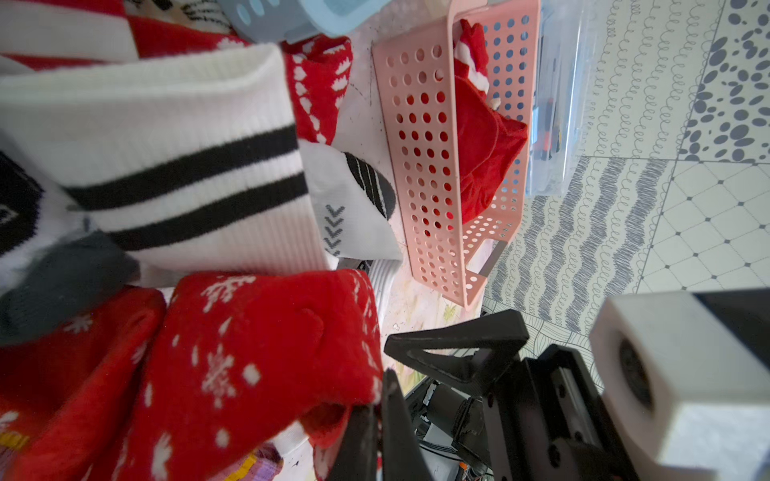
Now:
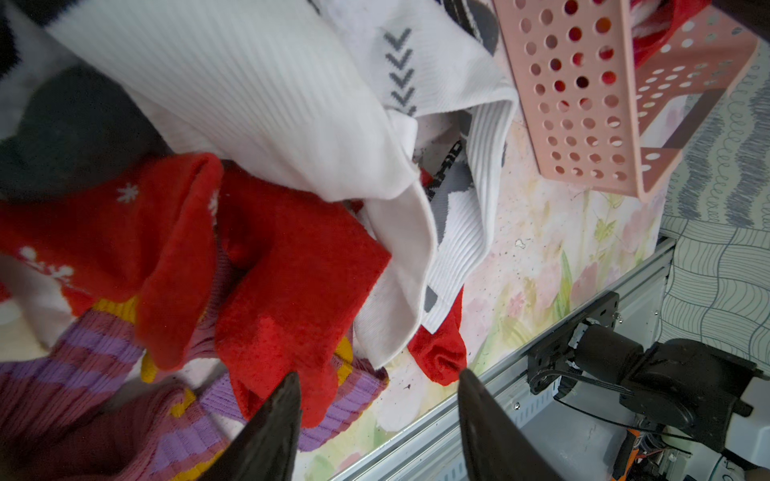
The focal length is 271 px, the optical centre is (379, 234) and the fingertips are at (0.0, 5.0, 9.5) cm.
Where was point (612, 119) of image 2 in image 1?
[452, 251]
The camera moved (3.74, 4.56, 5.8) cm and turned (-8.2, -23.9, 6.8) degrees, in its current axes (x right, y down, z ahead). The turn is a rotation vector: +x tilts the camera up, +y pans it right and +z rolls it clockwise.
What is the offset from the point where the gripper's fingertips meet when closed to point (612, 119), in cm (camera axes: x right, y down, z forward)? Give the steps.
Same point in image 1: (452, 251)
Lens distortion: small, but non-square pixels can throw off triangulation
Depth: about 18.9 cm
Right of the camera: about 16.3 cm
Down from the camera: about -7.5 cm
Offset = (right, down, depth) - fingertips = (16.3, -7.5, 18.9) - (0.0, 5.0, 9.5) = (16.3, -12.5, 9.4) cm
Between the fingers? no
